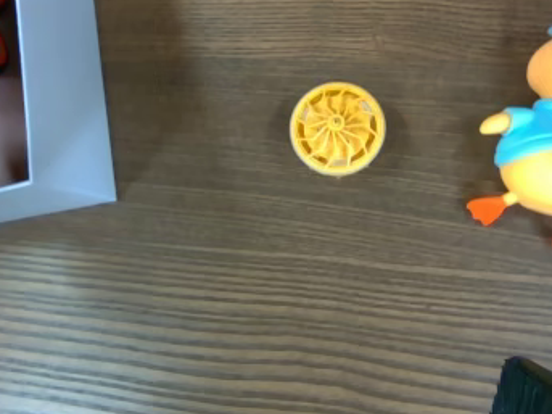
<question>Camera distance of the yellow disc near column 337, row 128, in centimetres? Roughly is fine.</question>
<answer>28 centimetres from the camera.</answer>
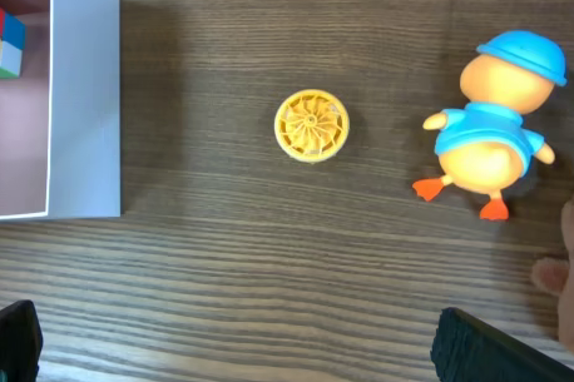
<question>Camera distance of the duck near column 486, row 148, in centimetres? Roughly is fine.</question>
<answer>24 centimetres from the camera.</answer>
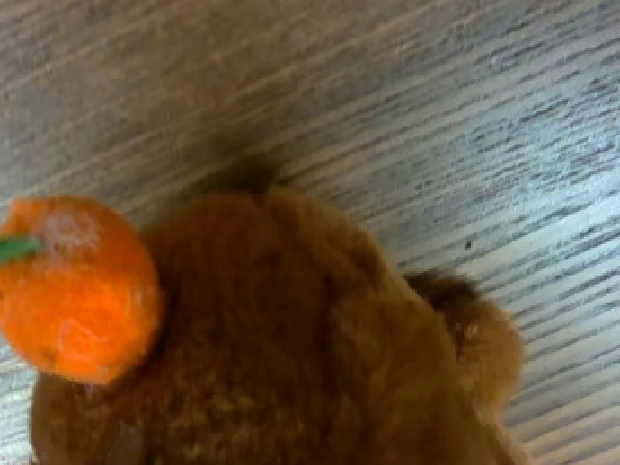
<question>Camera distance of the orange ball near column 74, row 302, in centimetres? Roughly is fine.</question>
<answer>7 centimetres from the camera.</answer>
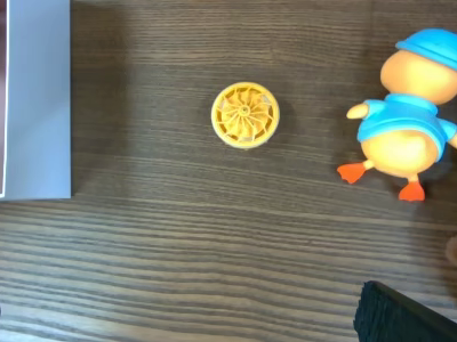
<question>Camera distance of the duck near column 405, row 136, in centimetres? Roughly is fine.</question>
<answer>24 centimetres from the camera.</answer>
